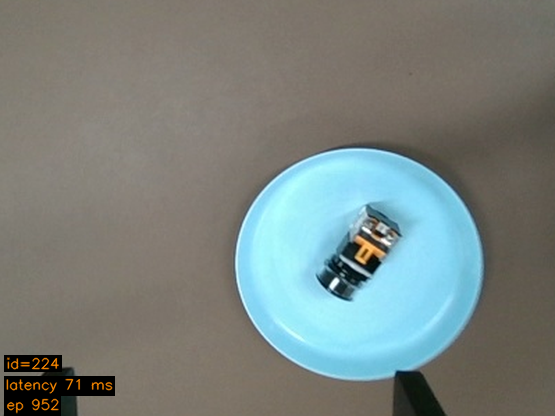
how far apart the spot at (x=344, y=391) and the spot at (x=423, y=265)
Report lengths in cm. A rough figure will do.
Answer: Straight line: 13 cm.
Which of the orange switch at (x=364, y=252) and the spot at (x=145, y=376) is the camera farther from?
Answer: The spot at (x=145, y=376) is more distant.
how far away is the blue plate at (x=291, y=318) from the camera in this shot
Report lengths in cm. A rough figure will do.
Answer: 44 cm, roughly.
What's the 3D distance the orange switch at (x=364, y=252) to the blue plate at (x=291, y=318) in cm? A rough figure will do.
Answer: Close to 9 cm.
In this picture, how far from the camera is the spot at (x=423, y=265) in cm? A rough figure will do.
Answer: Estimated at 42 cm.
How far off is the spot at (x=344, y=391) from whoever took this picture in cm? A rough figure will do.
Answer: 46 cm or so.
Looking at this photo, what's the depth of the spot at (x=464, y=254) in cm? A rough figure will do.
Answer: Roughly 41 cm.
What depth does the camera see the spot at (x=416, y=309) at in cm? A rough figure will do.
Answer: I'd estimate 43 cm.
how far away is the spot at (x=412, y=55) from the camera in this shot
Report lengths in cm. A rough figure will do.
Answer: 39 cm, roughly.
